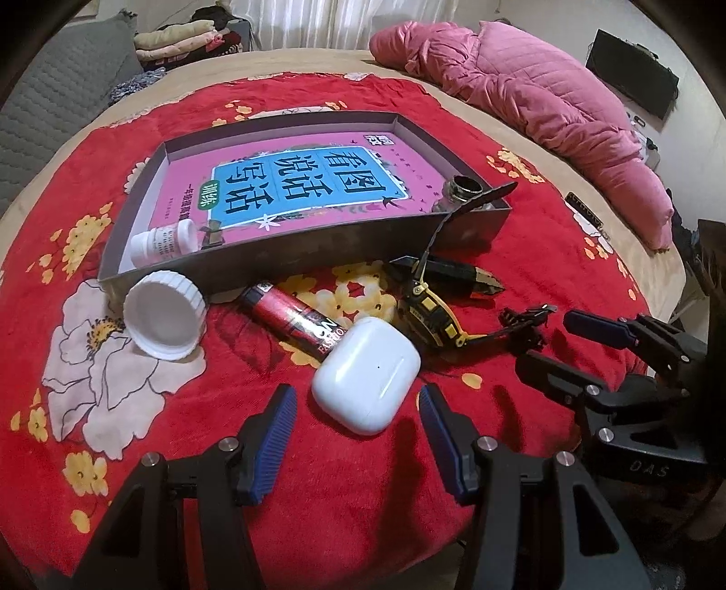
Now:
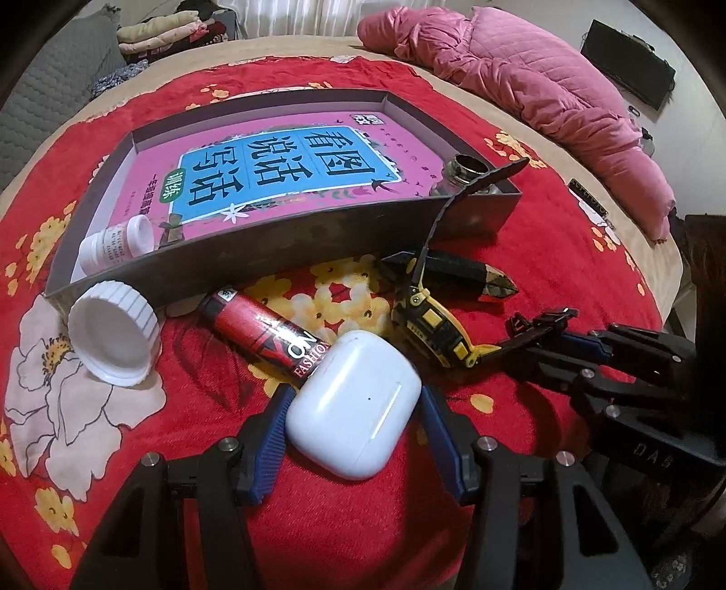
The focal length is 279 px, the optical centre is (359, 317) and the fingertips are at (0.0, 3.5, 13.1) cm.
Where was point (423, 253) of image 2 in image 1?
[424, 256]
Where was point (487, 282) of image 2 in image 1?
[476, 281]
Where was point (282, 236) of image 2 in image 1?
[308, 243]
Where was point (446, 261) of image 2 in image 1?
[442, 265]
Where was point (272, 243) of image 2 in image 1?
[300, 248]
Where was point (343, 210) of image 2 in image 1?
[358, 224]
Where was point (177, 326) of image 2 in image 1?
[219, 311]
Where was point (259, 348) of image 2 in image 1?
[290, 329]
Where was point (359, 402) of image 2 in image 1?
[370, 369]
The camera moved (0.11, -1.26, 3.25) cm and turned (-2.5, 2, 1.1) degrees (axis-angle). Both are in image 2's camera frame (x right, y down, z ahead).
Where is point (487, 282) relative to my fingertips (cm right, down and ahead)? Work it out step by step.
In image 1: (476, 281)
Lens distortion: small
Without the rotation = (476, 281) rotated by (2.5, -2, -1.1) degrees = (465, 267)
Parallax in x = 465 − 487 = -22 px
Pixels from centre = 465 − 359 = 106 px
Depth = (focal length × move right − pixels from centre × move ahead) / parallax = (279 × 0.11 − 106 × 3.25) / (-22) = (30.69 − 344.5) / (-22) = -313.81 / (-22) = 14.3 cm
Right of the camera ≈ 7.0 cm
Down from the camera ≈ -2.0 cm
Offset = (right, down, depth) − fingertips = (7.0, -2.0, 14.3) − (0.0, 3.5, 13.1) = (7.0, -5.5, 1.2) cm
Is that point where the fingertips would close? no
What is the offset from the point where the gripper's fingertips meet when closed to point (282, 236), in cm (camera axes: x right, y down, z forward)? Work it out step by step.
In image 1: (308, 243)
Lens distortion: too large to triangulate
Estimated depth ≈ 11.9 cm
Right of the camera ≈ -3.5 cm
Down from the camera ≈ -3.7 cm
Offset = (right, down, depth) − fingertips = (-3.5, -3.7, 11.9) − (0.0, 3.5, 13.1) = (-3.5, -7.2, -1.2) cm
Is that point where the fingertips would close? no
